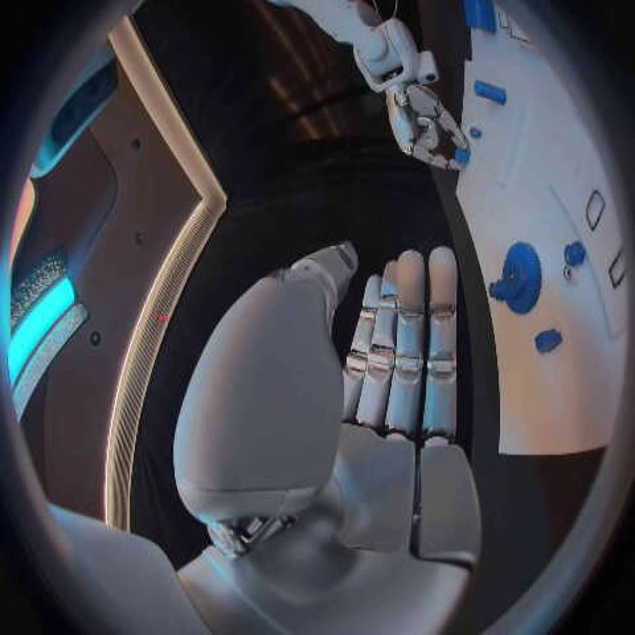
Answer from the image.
Q: Quick one: depth of the point at (392, 152)? Report lengths in inches. Round it. Number only.
A: 38
Q: Say the depth of the point at (289, 132). Report lengths in inches. Round it. Number only.
A: 42
Q: How far apart are the point at (289, 132) and the point at (207, 286) in real space, point to point? Report lengths in inches. Round it. Number only.
A: 42
Q: The point at (207, 286) is how far from the camera? Report lengths in inches. Round it. Number only.
A: 41
Q: How much distance separates the camera from the point at (282, 151)? Report lengths in inches. Round it. Number only.
A: 46
Q: How far does the point at (175, 263) lie from the point of view of this shot? Report lengths in inches. Round it. Number only.
A: 42
Q: What distance is the point at (184, 269) from the camera at? Report lengths in inches. Round it. Number only.
A: 44
